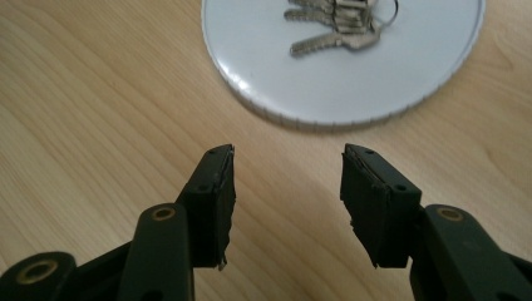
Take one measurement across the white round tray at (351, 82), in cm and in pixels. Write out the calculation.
Actual span ≈ 14.0 cm
Opposite edges: (213, 63), (461, 63)
Apparent span = 461 - 213 = 248 px
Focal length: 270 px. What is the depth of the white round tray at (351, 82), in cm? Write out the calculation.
Depth = focal length × actual span / apparent span = 270 × 14.0 / 248 = 15.2 cm
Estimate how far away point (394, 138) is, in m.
0.156
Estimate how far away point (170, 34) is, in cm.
19.7
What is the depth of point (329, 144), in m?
0.161
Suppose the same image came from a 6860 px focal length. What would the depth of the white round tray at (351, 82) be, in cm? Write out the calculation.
Depth = focal length × actual span / apparent span = 6860 × 14.0 / 248 = 387.3 cm
